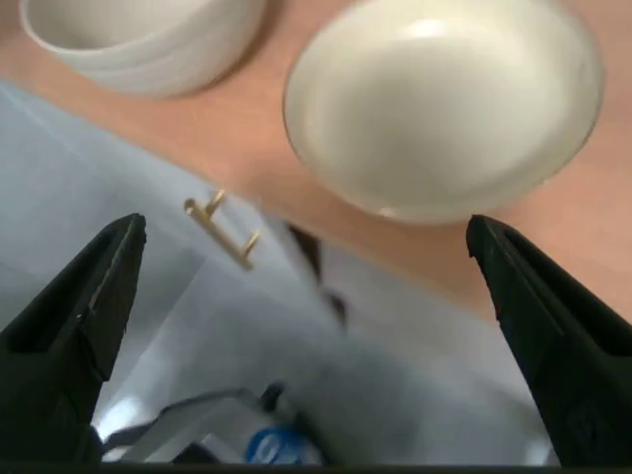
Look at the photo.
Along the viewing direction, how far away is the spot at pixel (524, 83)?
From the look of it, the spot at pixel (524, 83) is 23.1 cm from the camera.
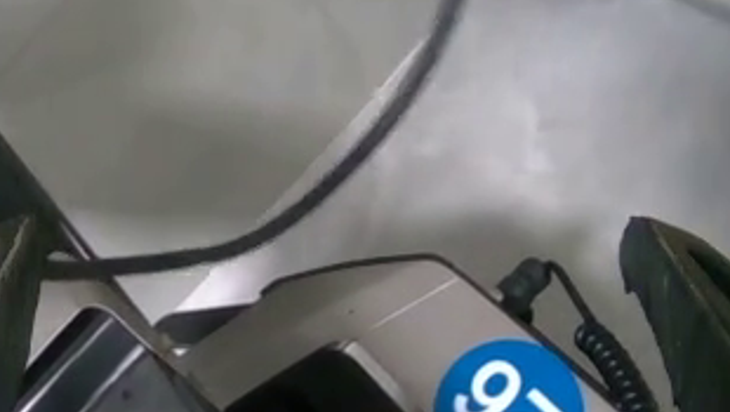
Along the viewing direction, how far away is the spot at pixel (592, 168)?
From the look of it, the spot at pixel (592, 168) is 76.2 cm from the camera.
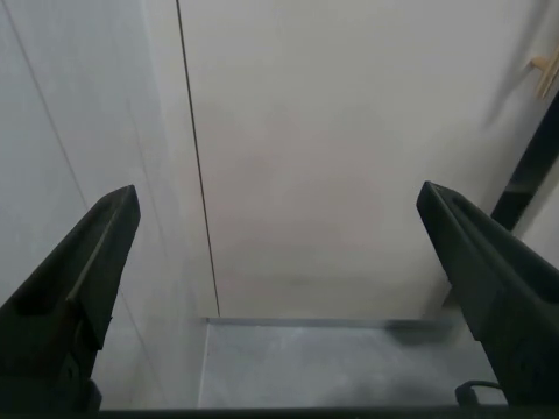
Along the viewing direction, how far away is the spot at pixel (250, 276)?
From the look of it, the spot at pixel (250, 276) is 63.4 cm from the camera.
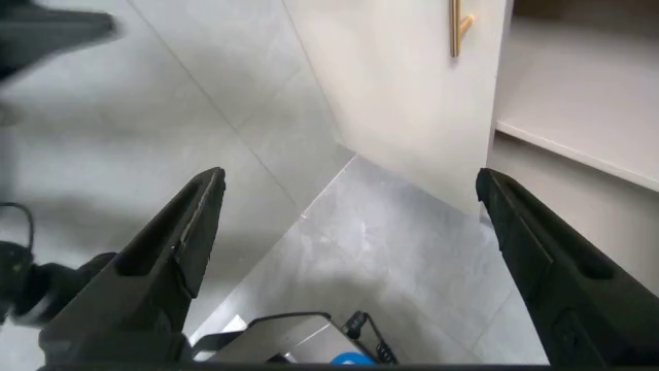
Along the viewing direction, how far away is the spot at pixel (204, 152)?
From the look of it, the spot at pixel (204, 152) is 65.5 cm from the camera.
